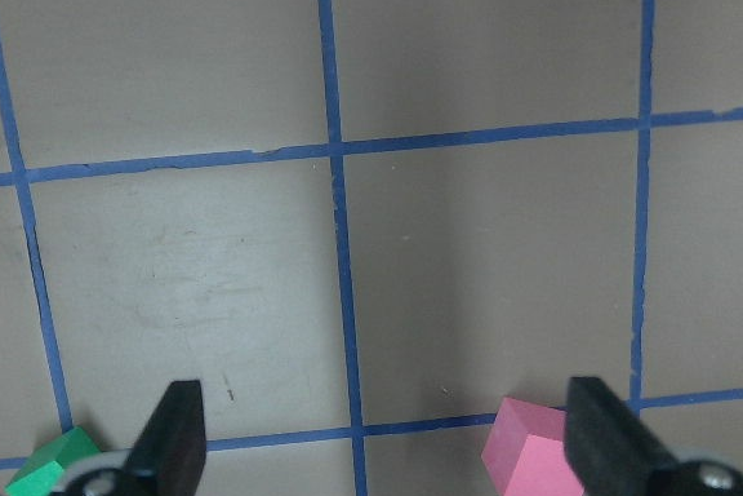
Prompt: Compute the displacement from the fingertips to the pink cube located at (524, 456) in the end-effector frame. A rough figure will do.
Response: Right by 0.12 m, then down by 0.18 m, then forward by 0.27 m.

Prompt: Straight-line distance, gripper fingertips to the green cube located at (30, 486)? A rough figure will do.
Response: 0.41 m.

